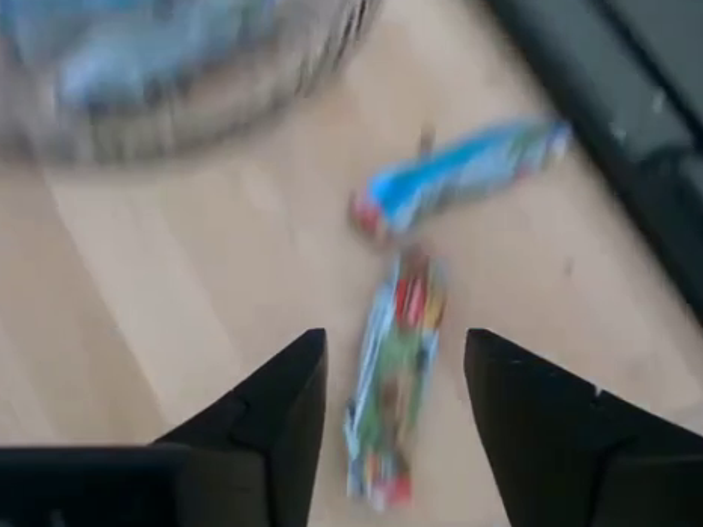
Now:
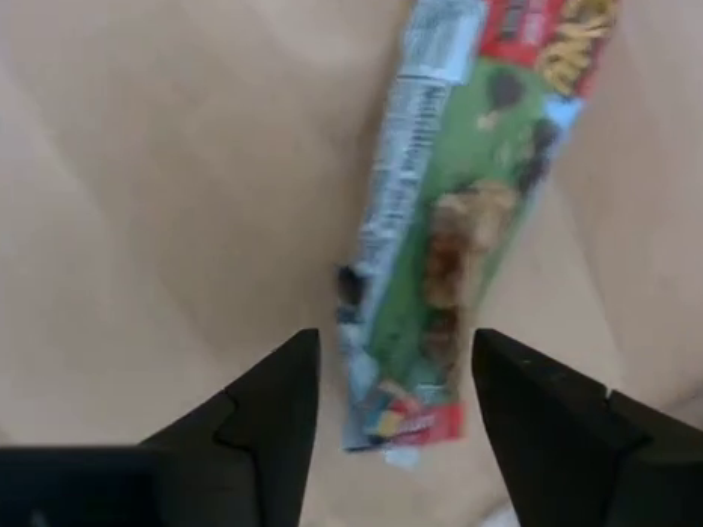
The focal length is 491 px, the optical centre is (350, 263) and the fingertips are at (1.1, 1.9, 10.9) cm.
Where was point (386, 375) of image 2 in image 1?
[365, 450]
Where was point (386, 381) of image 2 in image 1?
[365, 454]
